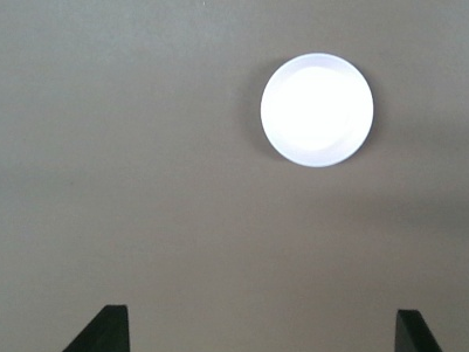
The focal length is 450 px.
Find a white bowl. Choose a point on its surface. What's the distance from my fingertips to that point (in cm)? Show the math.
Where the fingertips would meet: at (262, 335), depth ≈ 16.4 cm
White bowl: at (317, 108), depth ≈ 52.1 cm
Ahead = object depth - fingertip depth = 52.1 - 16.4 = 35.7 cm
Right of the fingertips ≈ 4.0 cm
Down from the fingertips ≈ -12.6 cm
Straight-line distance = √(ahead² + right² + down²) = √(35.7² + 4.0² + (-12.6)²) = 38.1 cm
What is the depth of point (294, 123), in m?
0.524
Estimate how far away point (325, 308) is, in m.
0.579
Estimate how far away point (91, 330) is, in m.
0.132
